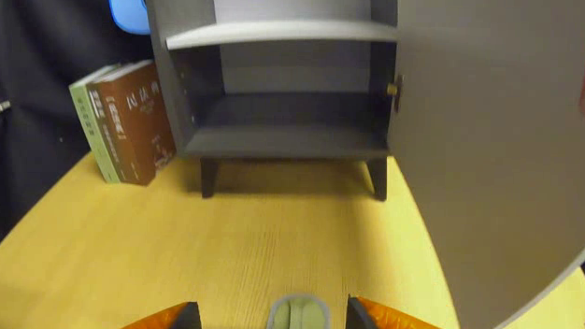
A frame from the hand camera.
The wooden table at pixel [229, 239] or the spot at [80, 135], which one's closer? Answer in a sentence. Of the spot at [80, 135] and the wooden table at pixel [229, 239], the camera is closer to the wooden table at pixel [229, 239].
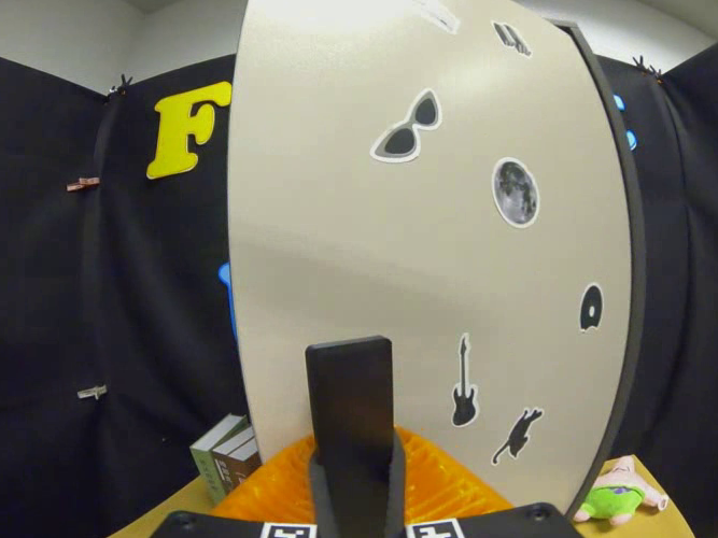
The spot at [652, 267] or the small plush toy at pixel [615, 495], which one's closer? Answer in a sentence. Of the small plush toy at pixel [615, 495] and the spot at [652, 267], the camera is closer to the small plush toy at pixel [615, 495].
